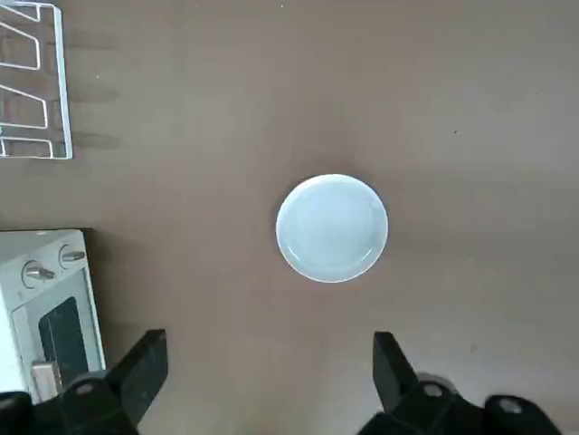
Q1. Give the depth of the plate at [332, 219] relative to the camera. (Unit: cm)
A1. From where the picture was taken, the plate at [332, 219] is about 59.9cm away.

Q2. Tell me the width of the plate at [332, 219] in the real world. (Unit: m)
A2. Side to side, the width of the plate at [332, 219] is about 0.188m.

